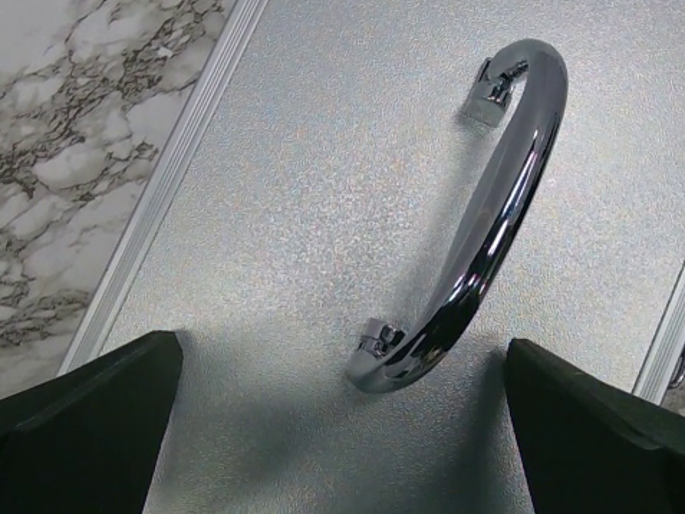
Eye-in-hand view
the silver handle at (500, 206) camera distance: 11.1 cm
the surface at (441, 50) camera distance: 16.2 cm
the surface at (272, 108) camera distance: 16.1 cm
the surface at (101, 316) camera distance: 15.5 cm
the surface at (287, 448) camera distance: 15.0 cm
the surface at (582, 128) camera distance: 15.9 cm
